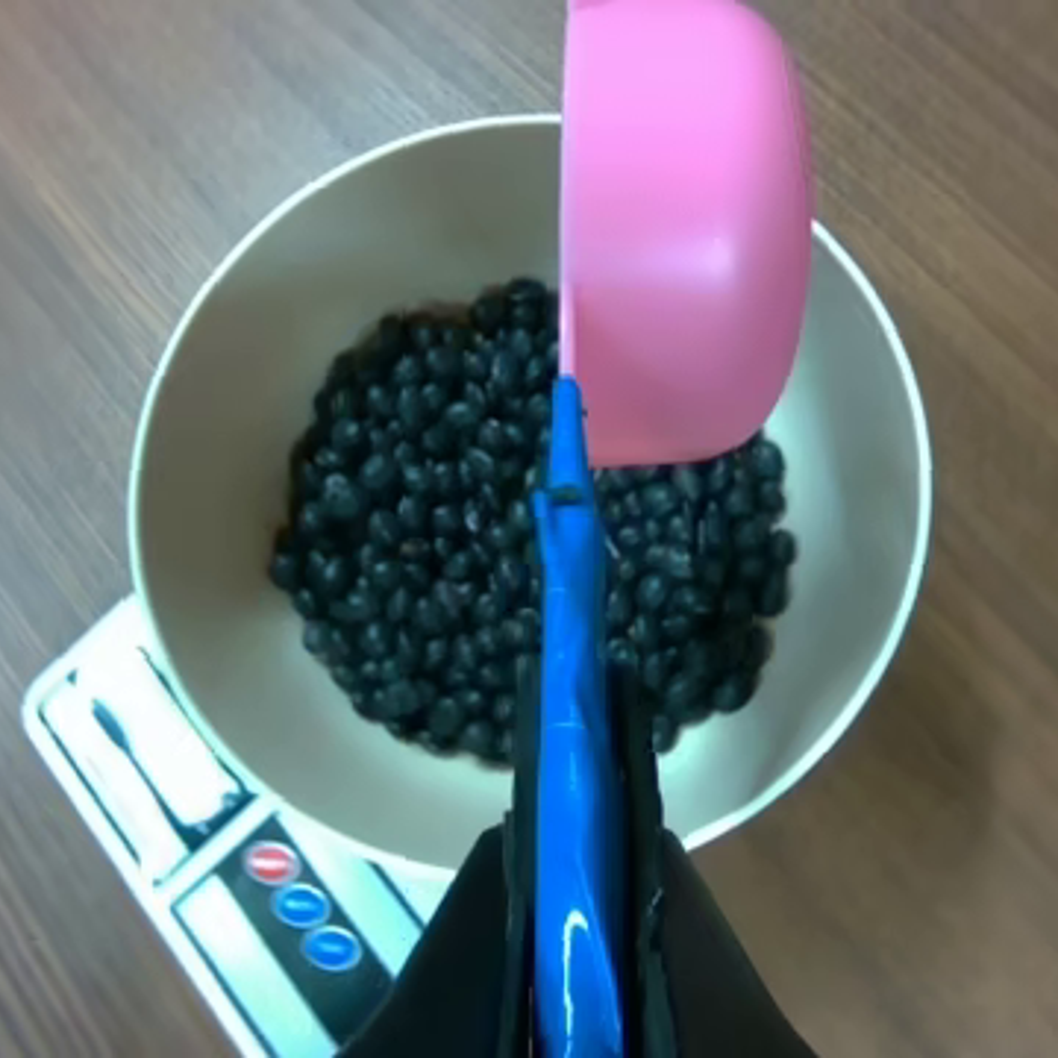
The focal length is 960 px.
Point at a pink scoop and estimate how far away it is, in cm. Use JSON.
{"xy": [689, 210], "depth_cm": 12.5}
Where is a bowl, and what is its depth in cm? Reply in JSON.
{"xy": [421, 221], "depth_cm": 23.7}
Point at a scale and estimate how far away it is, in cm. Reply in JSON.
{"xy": [289, 921], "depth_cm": 25.7}
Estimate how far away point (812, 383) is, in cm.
23.0
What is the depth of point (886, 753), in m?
0.276
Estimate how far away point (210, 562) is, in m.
0.219
